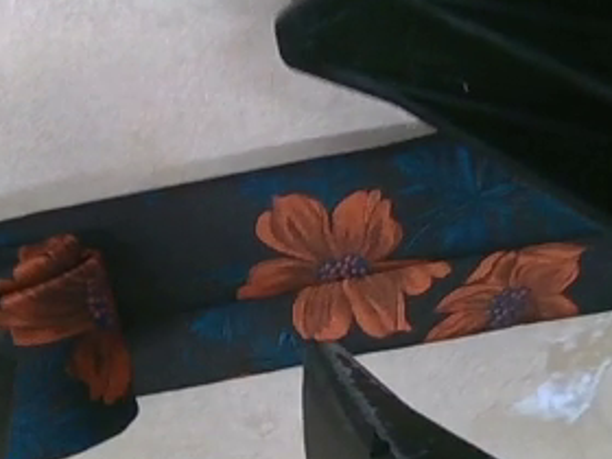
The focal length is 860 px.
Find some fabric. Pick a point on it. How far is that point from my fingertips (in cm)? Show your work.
Where the fingertips would meet: at (154, 355), depth ≈ 14.8 cm
Fabric: at (409, 241), depth ≈ 21.5 cm
Ahead = object depth − fingertip depth = 21.5 − 14.8 = 6.7 cm
Right of the fingertips ≈ 6.0 cm
Down from the fingertips ≈ -1.8 cm
Distance = √(ahead² + right² + down²) = √(6.7² + 6.0² + (-1.8)²) = 9.2 cm
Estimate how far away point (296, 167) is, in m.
0.211
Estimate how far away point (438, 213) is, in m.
0.213
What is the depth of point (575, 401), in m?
0.241
